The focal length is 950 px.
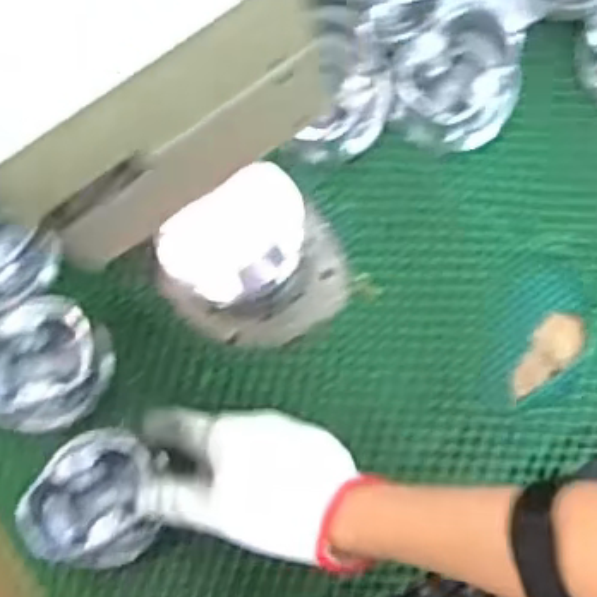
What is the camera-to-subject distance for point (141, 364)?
2.068 ft

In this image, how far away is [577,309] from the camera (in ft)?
1.98

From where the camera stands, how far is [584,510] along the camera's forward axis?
1.274ft

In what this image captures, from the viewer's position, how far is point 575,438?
1.968 feet

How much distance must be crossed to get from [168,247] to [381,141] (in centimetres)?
17.2

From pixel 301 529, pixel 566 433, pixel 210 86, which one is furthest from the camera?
pixel 566 433

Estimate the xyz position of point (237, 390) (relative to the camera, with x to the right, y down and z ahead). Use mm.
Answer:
(-39, 60, 619)

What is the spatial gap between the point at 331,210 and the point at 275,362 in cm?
10.9

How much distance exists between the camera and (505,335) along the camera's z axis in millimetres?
602

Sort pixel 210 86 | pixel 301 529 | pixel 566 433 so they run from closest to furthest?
pixel 210 86, pixel 301 529, pixel 566 433

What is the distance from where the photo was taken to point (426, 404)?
1.959 feet

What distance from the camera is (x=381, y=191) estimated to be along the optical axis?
25.13 inches

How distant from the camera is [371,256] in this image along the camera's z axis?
2.064 ft

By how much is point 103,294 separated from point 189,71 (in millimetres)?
407

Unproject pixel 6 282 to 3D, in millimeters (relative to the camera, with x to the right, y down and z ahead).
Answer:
(-186, -9, 622)

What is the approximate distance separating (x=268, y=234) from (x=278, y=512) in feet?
0.52

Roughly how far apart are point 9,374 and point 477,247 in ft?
1.01

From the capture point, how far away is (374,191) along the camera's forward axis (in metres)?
0.64

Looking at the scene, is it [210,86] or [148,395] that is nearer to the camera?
[210,86]

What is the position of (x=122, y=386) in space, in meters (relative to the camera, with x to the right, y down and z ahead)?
(-0.114, 0.058, 0.627)

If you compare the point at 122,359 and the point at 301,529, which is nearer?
the point at 301,529

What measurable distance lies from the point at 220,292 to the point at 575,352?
23.0 centimetres
